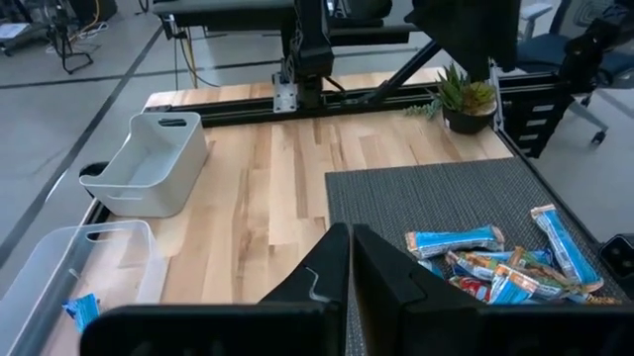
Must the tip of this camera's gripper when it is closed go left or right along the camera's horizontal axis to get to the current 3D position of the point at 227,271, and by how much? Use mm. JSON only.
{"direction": "left", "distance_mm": 140}

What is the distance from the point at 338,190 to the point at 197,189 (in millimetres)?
248

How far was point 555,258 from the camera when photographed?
1.404 feet

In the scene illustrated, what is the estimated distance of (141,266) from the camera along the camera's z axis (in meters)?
0.463

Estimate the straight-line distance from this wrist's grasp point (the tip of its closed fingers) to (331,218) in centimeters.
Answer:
39.9

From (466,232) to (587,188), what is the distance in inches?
63.74

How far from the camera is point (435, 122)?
2.209 feet

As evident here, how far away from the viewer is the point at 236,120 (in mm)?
699

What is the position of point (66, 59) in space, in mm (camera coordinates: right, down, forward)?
(-2414, -1160, 3031)

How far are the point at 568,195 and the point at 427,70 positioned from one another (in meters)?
1.282

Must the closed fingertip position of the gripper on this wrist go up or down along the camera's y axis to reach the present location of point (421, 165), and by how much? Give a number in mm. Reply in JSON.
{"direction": "up", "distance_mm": 47}

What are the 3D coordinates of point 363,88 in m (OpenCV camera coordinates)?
(0.101, -0.216, 0.746)

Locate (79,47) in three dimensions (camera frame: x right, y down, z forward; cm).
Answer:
(-244.6, -136.0, 323.5)

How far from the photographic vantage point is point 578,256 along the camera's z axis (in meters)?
0.412

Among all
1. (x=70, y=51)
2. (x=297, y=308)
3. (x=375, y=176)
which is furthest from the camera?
(x=70, y=51)

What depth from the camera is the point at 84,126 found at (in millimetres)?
2246

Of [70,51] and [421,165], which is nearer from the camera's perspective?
[421,165]

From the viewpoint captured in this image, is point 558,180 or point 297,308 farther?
point 558,180

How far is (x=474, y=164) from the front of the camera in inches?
22.68

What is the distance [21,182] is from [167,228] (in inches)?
79.87

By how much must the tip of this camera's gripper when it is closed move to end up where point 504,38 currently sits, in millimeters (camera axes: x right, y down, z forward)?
(142, -137, 151)

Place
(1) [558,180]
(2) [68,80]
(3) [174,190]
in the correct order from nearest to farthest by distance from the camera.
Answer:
1. (3) [174,190]
2. (1) [558,180]
3. (2) [68,80]

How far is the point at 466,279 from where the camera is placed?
1.298 feet

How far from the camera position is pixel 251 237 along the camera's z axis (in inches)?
19.19

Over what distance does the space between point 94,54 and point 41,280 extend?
3539 mm

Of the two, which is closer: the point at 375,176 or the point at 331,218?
the point at 331,218

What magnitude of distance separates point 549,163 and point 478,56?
185.4 centimetres
